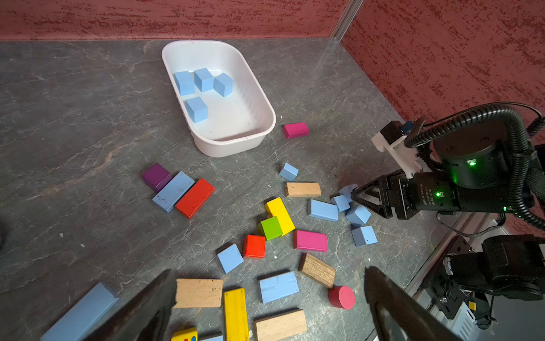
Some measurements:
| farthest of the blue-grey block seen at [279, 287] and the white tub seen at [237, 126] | the white tub |
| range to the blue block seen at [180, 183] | 31cm |
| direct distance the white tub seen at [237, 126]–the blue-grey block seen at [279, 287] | 30cm |
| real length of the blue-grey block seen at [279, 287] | 6cm |
